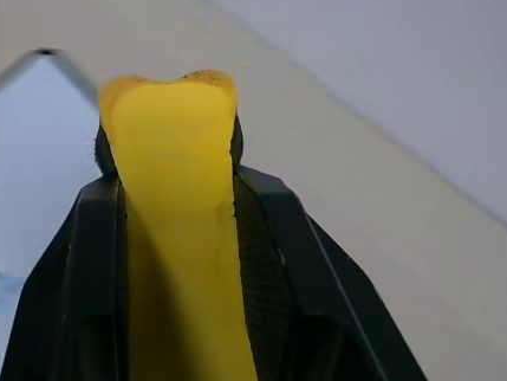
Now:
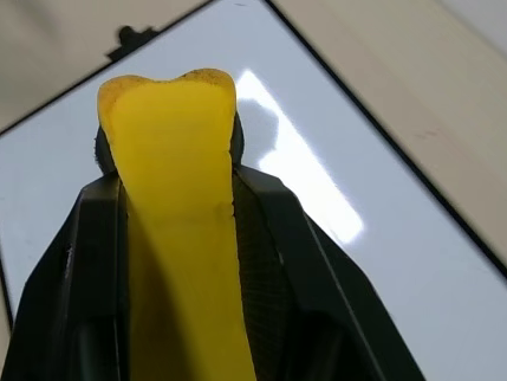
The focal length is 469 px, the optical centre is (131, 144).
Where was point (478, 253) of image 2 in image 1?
hidden
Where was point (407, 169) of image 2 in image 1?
hidden
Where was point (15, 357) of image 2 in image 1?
on the gripper
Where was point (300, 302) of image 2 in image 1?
on the gripper
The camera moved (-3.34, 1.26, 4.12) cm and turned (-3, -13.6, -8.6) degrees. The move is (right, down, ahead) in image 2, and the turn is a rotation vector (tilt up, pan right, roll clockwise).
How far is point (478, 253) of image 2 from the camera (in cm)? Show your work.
In image 1: hidden, so can't triangulate
Estimated depth ≈ 16.0 cm
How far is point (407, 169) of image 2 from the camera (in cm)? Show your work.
In image 1: hidden, so can't triangulate
Estimated depth ≈ 17.6 cm
